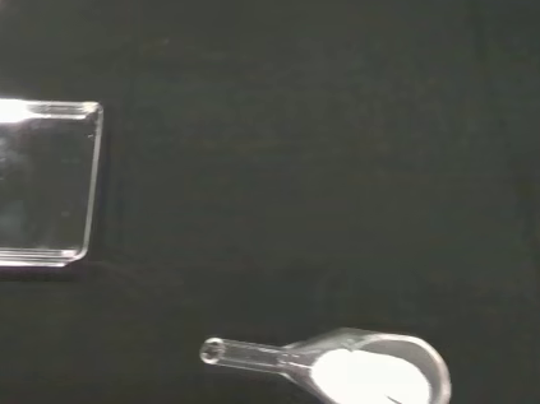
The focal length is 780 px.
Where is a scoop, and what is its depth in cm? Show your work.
Position in the image: (344, 371)
Opposite edges: (220, 366), (447, 366)
Span in pixels = 447 - 220 = 227 px
Actual span: about 10.0 cm
Depth = focal length * actual span / span in pixels = 780 * 10.0 / 227 = 34.4 cm
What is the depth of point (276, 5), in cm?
49.8
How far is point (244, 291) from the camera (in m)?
0.381
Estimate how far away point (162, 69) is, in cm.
46.5
